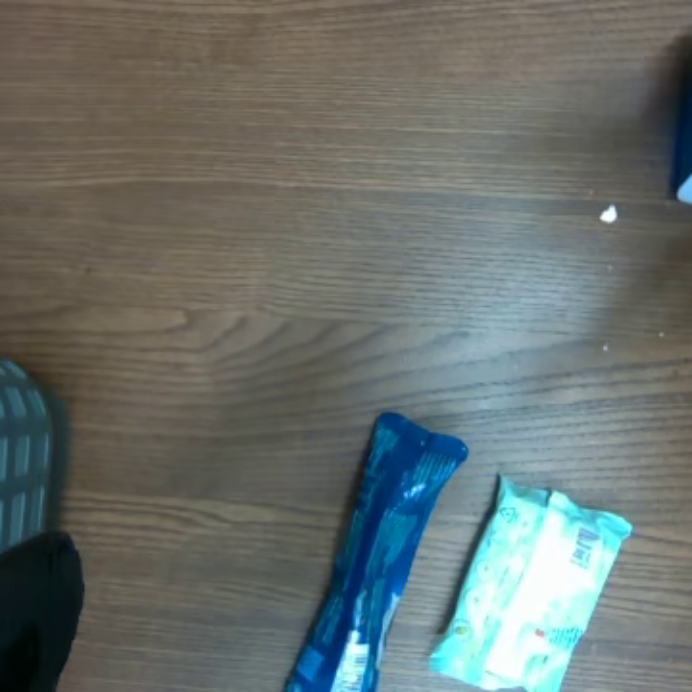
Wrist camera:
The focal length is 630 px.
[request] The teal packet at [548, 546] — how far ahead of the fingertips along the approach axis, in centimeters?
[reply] About 21.2 centimeters
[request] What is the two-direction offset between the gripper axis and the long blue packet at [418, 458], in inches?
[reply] Right: 0.4 inches, down: 6.0 inches
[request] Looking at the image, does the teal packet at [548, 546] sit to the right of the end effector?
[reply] Yes
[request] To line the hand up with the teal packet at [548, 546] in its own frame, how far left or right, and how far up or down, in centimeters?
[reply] Right: 8.8 centimeters, down: 19.9 centimeters
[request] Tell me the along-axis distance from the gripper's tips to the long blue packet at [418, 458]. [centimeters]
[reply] About 23.8 centimeters
